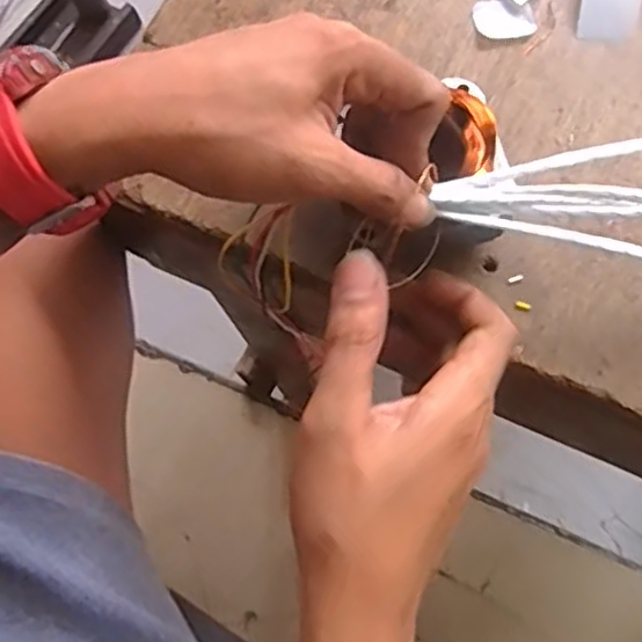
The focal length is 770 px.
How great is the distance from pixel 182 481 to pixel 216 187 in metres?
0.63

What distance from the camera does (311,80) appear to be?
28.0cm

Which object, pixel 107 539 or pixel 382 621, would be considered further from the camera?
pixel 107 539

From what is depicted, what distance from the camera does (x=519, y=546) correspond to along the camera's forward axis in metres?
0.80

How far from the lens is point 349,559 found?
286 mm

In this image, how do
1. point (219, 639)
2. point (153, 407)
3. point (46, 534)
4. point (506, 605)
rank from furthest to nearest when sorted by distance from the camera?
1. point (153, 407)
2. point (506, 605)
3. point (219, 639)
4. point (46, 534)

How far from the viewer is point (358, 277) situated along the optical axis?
0.30 m

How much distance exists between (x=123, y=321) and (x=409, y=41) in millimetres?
252

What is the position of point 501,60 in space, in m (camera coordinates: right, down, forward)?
(0.100, -0.145, 0.411)

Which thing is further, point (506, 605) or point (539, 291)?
point (506, 605)

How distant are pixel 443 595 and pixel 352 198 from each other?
23.64 inches

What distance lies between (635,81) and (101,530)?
40.5 cm

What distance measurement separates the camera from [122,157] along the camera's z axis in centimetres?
27.8

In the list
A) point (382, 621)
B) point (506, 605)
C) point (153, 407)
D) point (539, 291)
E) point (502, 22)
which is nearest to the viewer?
point (382, 621)

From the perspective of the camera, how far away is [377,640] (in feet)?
0.96

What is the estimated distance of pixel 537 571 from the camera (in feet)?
2.60

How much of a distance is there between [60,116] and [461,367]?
176 mm

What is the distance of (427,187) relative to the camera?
32.8 cm

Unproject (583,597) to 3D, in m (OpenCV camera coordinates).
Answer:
(0.262, 0.273, 0.775)

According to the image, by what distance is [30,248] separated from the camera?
0.45 meters

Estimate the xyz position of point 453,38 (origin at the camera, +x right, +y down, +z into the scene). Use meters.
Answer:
(0.074, -0.159, 0.418)

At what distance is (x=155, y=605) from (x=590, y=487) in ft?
2.02
